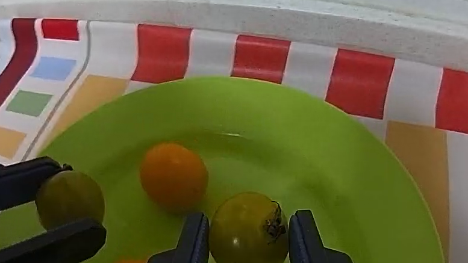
Input: If a function returns true when its first argument is nearer the camera, does `check(the orange fruit located at column 173, row 177, the greenish-yellow fruit located at column 250, row 236)` return true? Format: JSON
Output: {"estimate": "no"}
Input: Would light from a torch held at the orange fruit located at column 173, row 177 have to travel left or right across the picture to reach the greenish-yellow fruit located at column 250, row 236? Format: JSON
Output: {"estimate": "right"}
Input: Numbering the items starting from the image's right edge, which gets number 1, the orange fruit located at column 173, row 177 or the greenish-yellow fruit located at column 250, row 236? Format: JSON
Output: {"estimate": "the greenish-yellow fruit"}
Input: Towing the greenish-yellow fruit located at column 250, row 236 and the orange fruit located at column 173, row 177 away from the lens together, is the greenish-yellow fruit located at column 250, row 236 the trailing one? Format: JSON
Output: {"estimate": "yes"}
